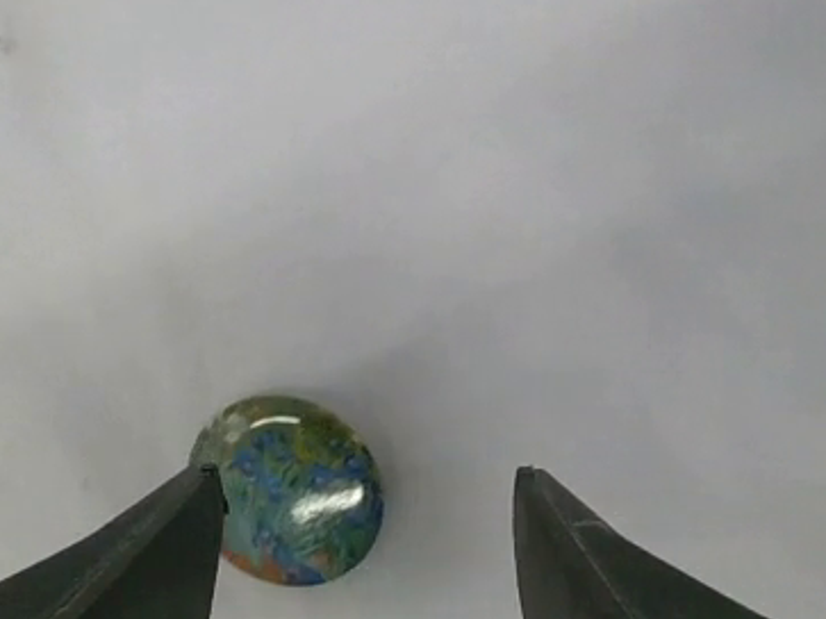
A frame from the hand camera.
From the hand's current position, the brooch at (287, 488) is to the left.
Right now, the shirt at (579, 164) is 0.076 m from the gripper tips.
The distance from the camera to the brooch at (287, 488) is 0.188 m.
